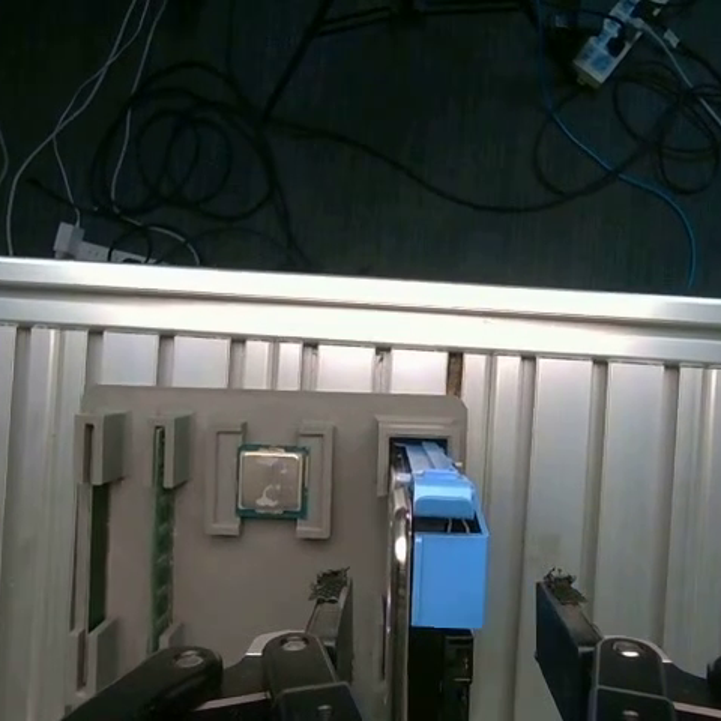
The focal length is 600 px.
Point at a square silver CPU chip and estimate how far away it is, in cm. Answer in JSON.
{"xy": [271, 481], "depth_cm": 30.4}
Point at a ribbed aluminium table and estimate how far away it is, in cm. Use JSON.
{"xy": [658, 481], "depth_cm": 32.5}
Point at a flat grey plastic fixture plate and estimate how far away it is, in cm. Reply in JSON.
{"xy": [355, 428], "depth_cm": 31.7}
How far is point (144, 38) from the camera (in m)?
1.17
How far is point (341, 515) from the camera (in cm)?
31.5
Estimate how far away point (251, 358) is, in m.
0.33
